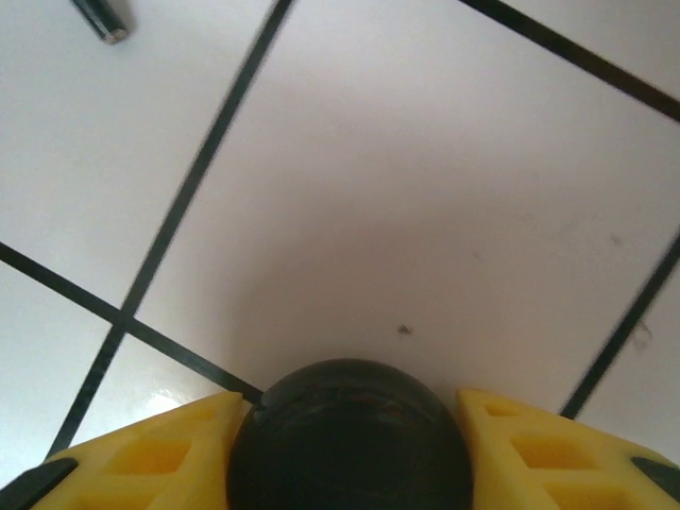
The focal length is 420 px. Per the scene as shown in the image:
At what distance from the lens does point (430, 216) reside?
0.091m

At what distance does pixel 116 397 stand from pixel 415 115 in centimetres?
9.5

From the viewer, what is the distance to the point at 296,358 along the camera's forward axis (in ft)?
0.315

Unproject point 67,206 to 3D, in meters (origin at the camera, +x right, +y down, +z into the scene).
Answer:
(-0.063, -0.012, 0.096)

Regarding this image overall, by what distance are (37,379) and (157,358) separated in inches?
1.22

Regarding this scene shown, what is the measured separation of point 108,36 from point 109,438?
81 millimetres

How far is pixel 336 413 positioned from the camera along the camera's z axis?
73mm

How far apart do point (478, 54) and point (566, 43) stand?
18mm

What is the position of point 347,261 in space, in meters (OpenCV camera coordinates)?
(0.002, 0.001, 0.093)

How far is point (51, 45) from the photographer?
92mm

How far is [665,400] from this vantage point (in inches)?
3.61

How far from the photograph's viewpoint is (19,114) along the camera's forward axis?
94 mm

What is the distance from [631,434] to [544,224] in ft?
0.168

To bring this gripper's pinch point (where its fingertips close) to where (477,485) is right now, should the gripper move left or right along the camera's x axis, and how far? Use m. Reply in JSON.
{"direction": "right", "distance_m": 0.023}

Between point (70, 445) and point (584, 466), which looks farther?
point (70, 445)

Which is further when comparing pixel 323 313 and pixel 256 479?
pixel 323 313

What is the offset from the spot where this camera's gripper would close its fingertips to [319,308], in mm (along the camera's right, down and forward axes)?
(-7, -23, 1)

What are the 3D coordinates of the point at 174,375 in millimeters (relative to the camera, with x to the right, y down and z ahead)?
(-39, 27, 98)

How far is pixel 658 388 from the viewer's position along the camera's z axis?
92mm

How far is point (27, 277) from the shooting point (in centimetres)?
9.8

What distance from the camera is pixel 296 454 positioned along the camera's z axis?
0.072 meters

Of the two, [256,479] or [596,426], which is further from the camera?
[596,426]

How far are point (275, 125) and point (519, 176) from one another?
0.053 m

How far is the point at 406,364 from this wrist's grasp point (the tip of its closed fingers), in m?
0.017
